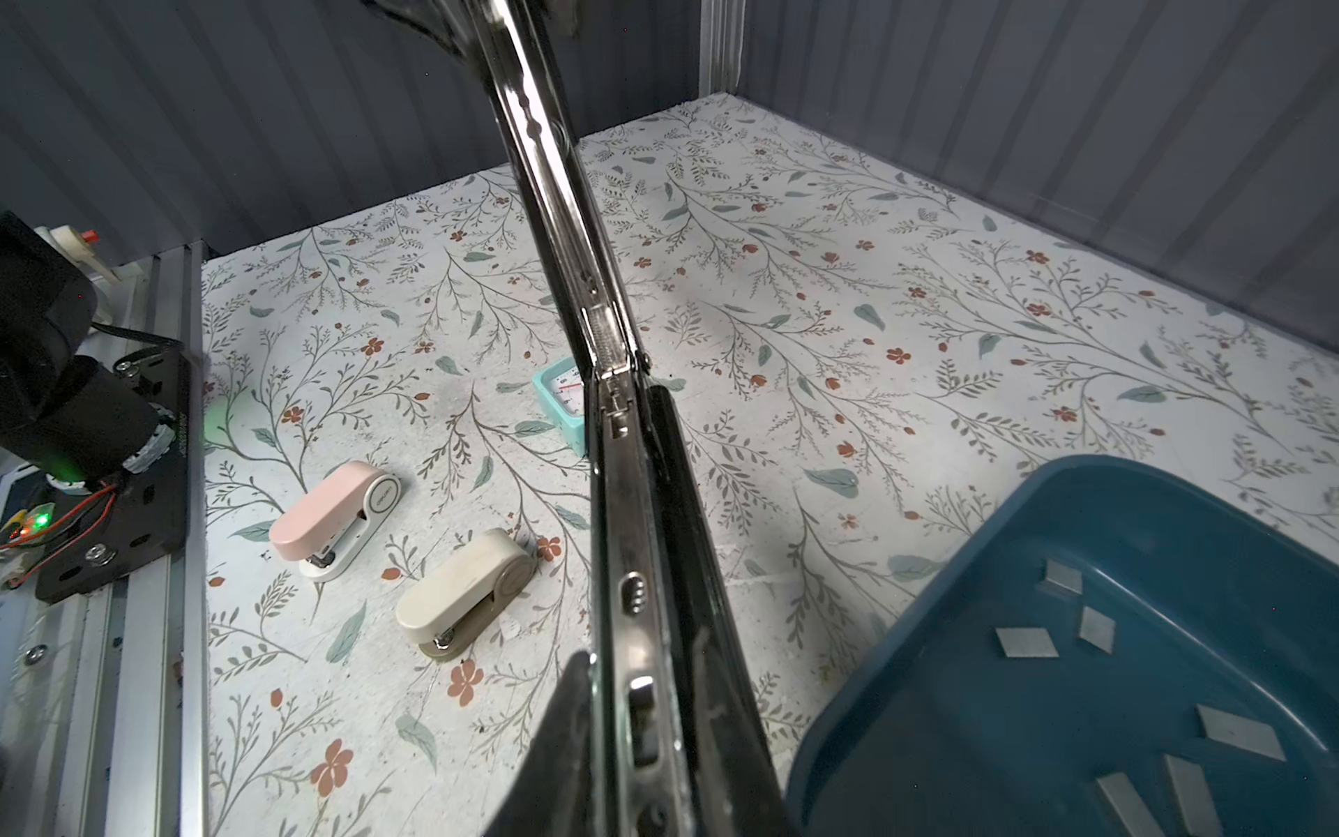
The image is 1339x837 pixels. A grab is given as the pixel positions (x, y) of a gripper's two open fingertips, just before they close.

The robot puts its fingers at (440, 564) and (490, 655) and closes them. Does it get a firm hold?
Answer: Yes

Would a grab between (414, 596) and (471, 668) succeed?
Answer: Yes

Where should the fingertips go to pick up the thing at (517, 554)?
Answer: [[407, 658], [533, 543]]

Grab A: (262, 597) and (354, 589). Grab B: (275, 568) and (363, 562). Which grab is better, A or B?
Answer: B

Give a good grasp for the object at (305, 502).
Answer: [[298, 595], [411, 472]]

